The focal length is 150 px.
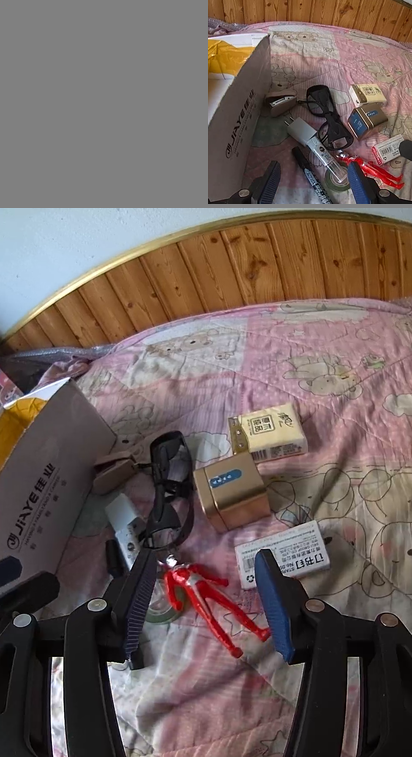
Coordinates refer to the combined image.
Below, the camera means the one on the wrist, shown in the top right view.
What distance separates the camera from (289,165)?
21.5cm

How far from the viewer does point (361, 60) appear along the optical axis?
440 mm

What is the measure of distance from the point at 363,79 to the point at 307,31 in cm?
30.9

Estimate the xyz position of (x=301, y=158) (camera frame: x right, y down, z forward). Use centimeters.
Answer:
(-1.3, 8.6, 21.7)

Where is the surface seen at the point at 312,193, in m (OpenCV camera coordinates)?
(0.002, 0.132, 0.189)

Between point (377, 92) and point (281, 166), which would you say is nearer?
point (281, 166)

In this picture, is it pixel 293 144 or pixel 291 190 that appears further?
pixel 293 144

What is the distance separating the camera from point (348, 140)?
0.759ft

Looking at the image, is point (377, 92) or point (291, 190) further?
point (377, 92)

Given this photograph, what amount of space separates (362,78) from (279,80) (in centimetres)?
21.2

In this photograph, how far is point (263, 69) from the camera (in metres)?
0.25

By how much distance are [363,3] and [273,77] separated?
1.553 feet

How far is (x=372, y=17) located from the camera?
52.5cm

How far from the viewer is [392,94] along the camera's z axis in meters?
0.35

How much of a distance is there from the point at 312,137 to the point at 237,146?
11.4cm

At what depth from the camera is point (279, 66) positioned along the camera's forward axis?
37.5 centimetres

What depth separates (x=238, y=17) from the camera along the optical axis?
512 mm
